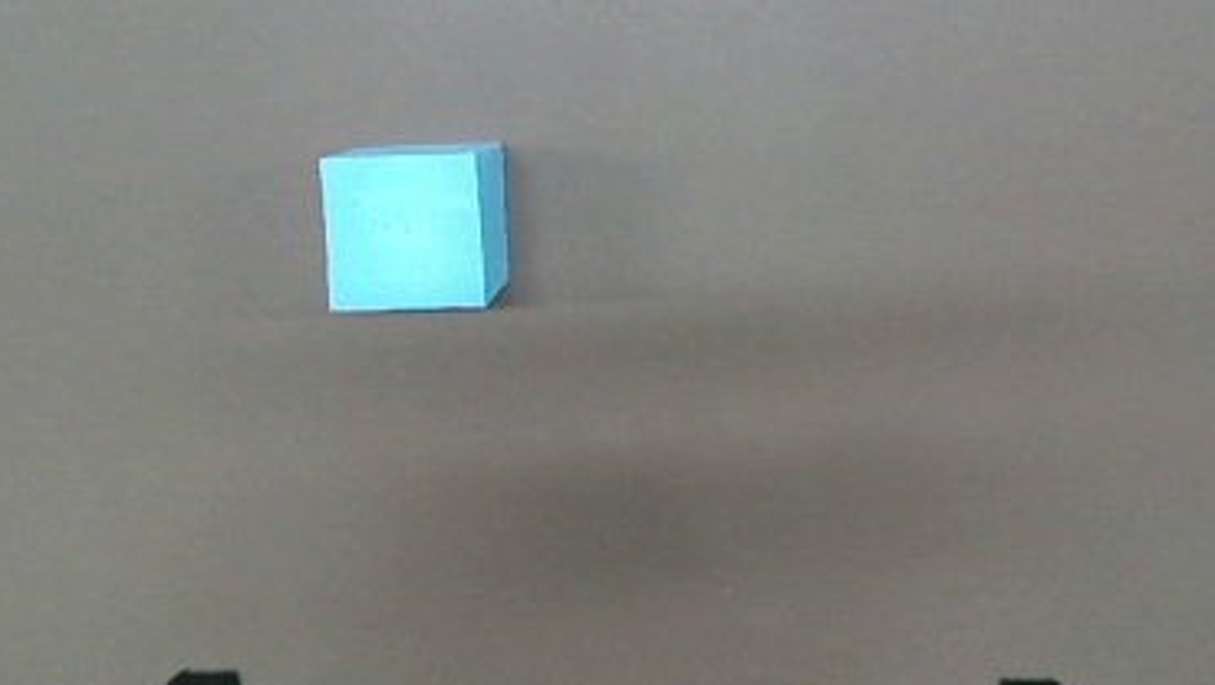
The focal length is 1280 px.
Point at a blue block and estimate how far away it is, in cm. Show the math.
Location: (413, 215)
Edges: (411, 146), (417, 307)
Size in the image = sqrt((417 - 411)**2 + (307 - 146)**2) = 161 px
Physical size ~ 6.1 cm
Distance from the camera = focal length * physical size / size in the image = 1280 * 6.1 / 161 = 48.5 cm
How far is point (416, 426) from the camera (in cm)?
55.9
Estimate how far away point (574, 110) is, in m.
0.536
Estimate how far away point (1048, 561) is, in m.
0.568
